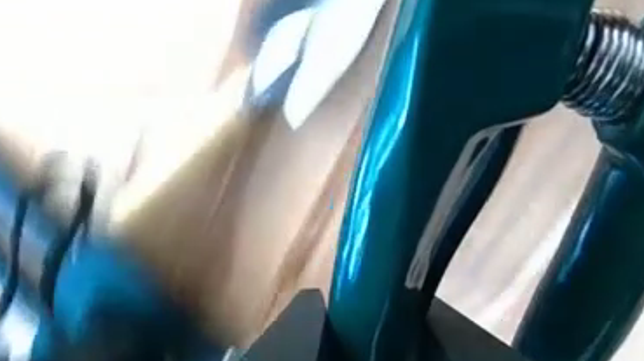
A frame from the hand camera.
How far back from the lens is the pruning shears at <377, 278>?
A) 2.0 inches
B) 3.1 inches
B
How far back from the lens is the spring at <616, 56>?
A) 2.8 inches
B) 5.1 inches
A
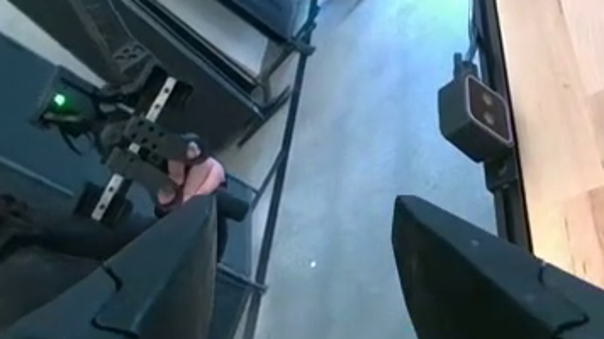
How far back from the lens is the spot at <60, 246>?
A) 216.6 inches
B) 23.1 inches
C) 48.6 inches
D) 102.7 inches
B
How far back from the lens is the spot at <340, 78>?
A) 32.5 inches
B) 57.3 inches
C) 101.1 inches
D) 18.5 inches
C
